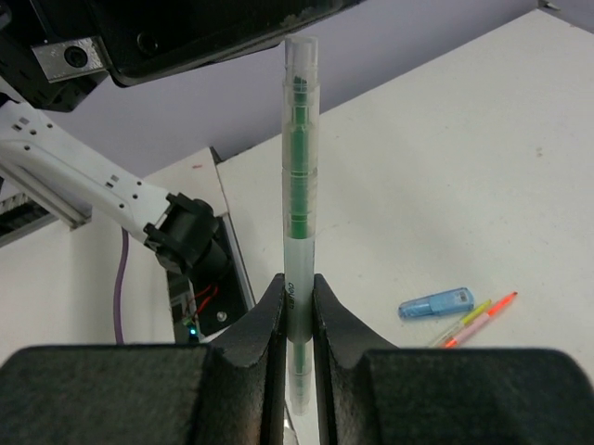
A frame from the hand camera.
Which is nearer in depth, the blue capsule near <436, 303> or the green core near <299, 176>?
green core

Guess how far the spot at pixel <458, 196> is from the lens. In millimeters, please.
514

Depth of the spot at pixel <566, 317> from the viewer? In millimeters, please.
389

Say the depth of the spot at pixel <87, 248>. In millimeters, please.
671

